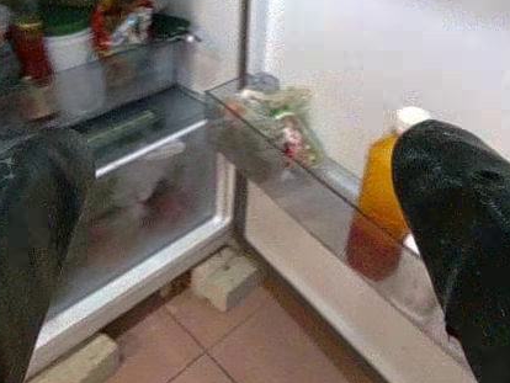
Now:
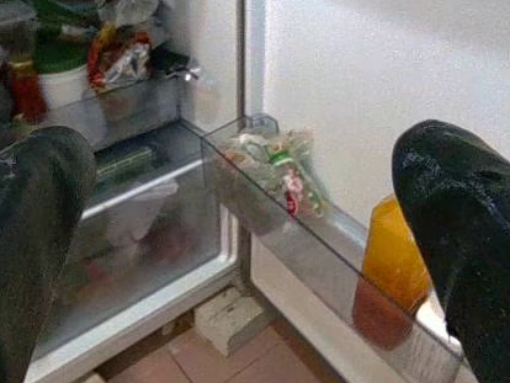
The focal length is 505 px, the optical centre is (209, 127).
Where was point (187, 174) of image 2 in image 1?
[190, 134]
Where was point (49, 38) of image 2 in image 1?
[53, 1]
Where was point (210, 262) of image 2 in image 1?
[206, 224]
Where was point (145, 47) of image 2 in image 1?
[148, 11]
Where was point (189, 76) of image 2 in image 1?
[191, 39]
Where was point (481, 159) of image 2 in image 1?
on the gripper
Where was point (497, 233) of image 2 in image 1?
on the gripper
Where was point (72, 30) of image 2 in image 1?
out of view
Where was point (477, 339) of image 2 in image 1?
on the gripper
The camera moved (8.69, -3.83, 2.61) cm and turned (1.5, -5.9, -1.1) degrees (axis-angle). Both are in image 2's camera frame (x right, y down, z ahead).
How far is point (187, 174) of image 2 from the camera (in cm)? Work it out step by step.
Same point in image 1: (190, 134)
Lens distortion: small
Without the rotation = (190, 134) rotated by (-1.5, 5.9, 1.1) degrees = (242, 147)
Shift in x = 242 - 187 = 55 px
Pixels from centre = 242 - 209 = 33 px
Depth = (focal length * move right - pixels from centre * move ahead) / shift = (505 * 8.69 - 33 * 2.61) / 55 = (4388.45 - 86.13) / 55 = 4302.32 / 55 = 78.2 cm
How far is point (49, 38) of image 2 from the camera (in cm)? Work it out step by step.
Same point in image 1: (53, 1)
Lens distortion: small
Without the rotation = (53, 1) rotated by (-1.5, 5.9, 1.1) degrees = (111, 16)
Shift in x = 111 - 49 = 62 px
Pixels from centre = 111 - 209 = -98 px
Depth = (focal length * move right - pixels from centre * move ahead) / shift = (505 * 8.69 - (-98) * 2.61) / 62 = (4388.45 - (-255.78)) / 62 = 4644.23 / 62 = 74.9 cm
